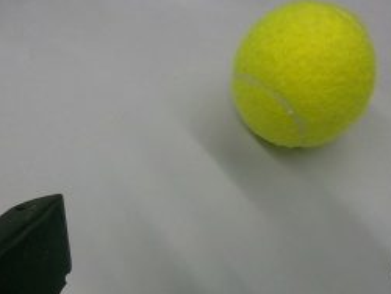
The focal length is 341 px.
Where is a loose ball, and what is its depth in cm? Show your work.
Position in the image: (302, 72)
Endpoints: (233, 74), (376, 74)
Span in pixels = 376 - 233 = 143 px
Actual span ~ 6.1 cm
Distance = focal length * actual span / span in pixels = 341 * 6.1 / 143 = 14.5 cm
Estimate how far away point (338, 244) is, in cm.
16.0
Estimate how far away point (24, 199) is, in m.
0.167
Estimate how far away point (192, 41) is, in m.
0.221
